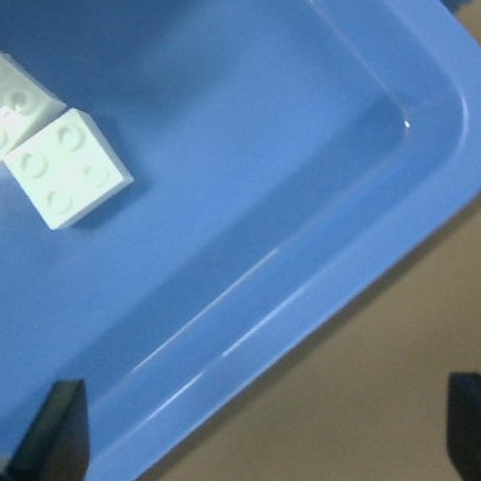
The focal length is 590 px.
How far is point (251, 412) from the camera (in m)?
0.225
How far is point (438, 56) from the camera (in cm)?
19.3
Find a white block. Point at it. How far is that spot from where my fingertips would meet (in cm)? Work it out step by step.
Where the fingertips would meet: pixel (263, 389), depth ~ 16.0 cm
White block: pixel (68, 169), depth ~ 20.9 cm
Ahead = object depth - fingertip depth = 20.9 - 16.0 = 4.9 cm
Right of the fingertips ~ -6.5 cm
Down from the fingertips ~ -6.0 cm
Total distance = sqrt(ahead**2 + right**2 + down**2) = sqrt(4.9**2 + (-6.5)**2 + (-6.0)**2) = 10.1 cm
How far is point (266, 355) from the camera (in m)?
0.194
